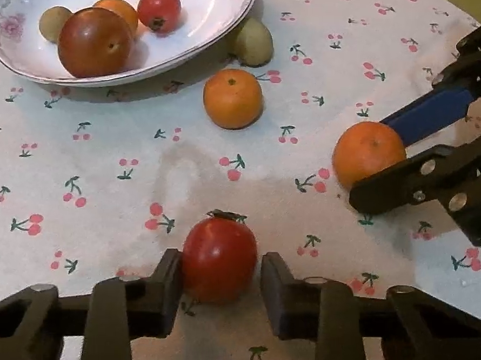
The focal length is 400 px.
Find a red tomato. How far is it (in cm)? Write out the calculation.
Location: (219, 258)
Edge pixels: (211, 304), (226, 216)
Size in pixels = √((226 - 211)² + (304 - 216)²) = 89 px
Real size ≈ 3.5 cm
Depth = focal length × real size / size in pixels = 400 × 3.5 / 89 = 15.7 cm
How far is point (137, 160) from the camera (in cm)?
20.5
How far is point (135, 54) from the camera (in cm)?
24.2
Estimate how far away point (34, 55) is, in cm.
23.7
